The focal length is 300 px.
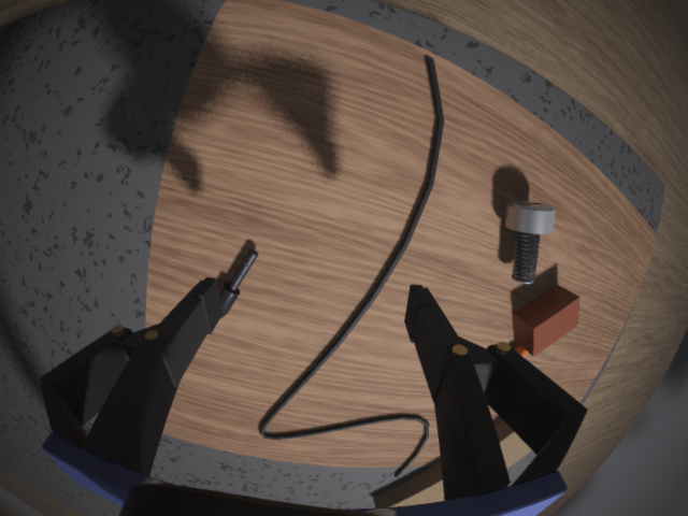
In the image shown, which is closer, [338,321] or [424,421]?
[338,321]

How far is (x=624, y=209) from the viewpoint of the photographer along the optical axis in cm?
22.6

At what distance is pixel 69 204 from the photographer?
0.497 ft

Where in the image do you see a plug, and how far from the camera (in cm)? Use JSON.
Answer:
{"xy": [232, 288], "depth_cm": 18.0}

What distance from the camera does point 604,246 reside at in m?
0.235

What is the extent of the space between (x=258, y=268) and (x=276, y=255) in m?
0.015

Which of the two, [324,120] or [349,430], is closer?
[324,120]

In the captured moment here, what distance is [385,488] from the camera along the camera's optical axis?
0.964 ft

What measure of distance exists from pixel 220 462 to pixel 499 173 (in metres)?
0.374

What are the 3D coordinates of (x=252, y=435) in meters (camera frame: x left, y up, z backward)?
(0.086, -0.166, -0.233)

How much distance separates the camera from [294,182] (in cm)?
17.6

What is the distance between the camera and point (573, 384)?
0.298 metres

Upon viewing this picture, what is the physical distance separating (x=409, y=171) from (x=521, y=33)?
3.681 feet

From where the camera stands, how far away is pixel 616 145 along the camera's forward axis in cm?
20.3

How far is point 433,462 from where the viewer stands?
0.289 m

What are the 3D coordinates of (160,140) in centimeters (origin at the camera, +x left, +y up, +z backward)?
(11.7, 7.5, -15.4)

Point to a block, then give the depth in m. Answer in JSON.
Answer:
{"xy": [545, 319], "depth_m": 0.204}

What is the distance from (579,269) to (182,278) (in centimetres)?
35.4

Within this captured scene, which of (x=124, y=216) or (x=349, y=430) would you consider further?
(x=349, y=430)

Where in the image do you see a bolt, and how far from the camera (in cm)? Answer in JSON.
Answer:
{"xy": [528, 242], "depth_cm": 18.5}
